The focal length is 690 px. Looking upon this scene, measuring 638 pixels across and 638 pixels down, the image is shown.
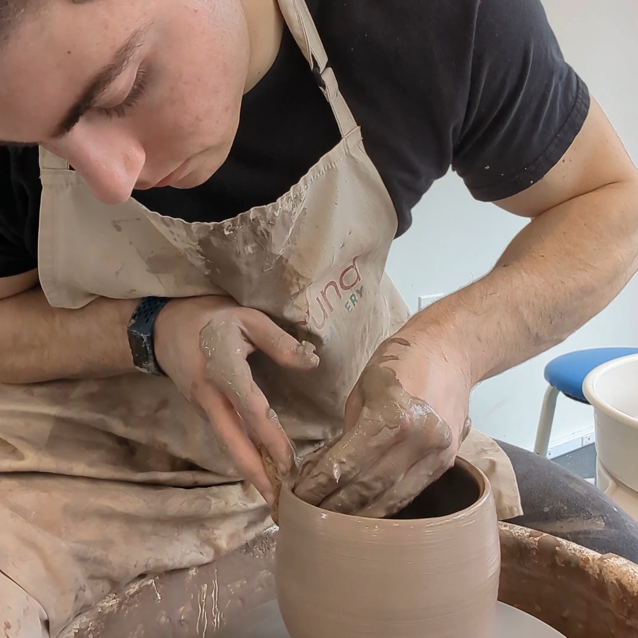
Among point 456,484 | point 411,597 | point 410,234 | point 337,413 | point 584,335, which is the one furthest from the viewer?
point 584,335

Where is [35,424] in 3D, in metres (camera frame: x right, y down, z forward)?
(-0.37, 0.14, 0.90)

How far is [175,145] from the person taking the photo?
648mm

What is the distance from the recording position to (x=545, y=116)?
869mm

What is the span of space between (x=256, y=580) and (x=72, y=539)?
0.23 metres

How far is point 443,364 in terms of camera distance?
68 centimetres

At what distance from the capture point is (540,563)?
2.55 feet

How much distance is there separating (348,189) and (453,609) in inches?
19.6

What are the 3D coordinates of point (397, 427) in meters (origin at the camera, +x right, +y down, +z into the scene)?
(0.07, 0.09, 0.58)

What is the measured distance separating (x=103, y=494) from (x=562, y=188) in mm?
707

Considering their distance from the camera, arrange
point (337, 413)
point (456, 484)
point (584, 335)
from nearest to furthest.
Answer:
point (456, 484) → point (337, 413) → point (584, 335)

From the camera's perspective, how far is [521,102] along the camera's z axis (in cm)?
86

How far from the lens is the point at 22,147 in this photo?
813 mm

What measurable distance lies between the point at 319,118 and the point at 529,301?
1.10 feet

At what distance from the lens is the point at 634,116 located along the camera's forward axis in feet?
7.40

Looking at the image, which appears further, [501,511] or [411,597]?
[501,511]

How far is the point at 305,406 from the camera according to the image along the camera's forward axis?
38.0 inches

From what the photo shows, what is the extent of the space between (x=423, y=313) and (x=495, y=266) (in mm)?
191

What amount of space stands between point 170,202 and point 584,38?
1611 millimetres

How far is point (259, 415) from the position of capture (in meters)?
0.69

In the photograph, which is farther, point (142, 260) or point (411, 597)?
point (142, 260)

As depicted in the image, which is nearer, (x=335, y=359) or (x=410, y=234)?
(x=335, y=359)

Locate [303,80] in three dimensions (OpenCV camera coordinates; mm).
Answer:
(-18, -285, 831)
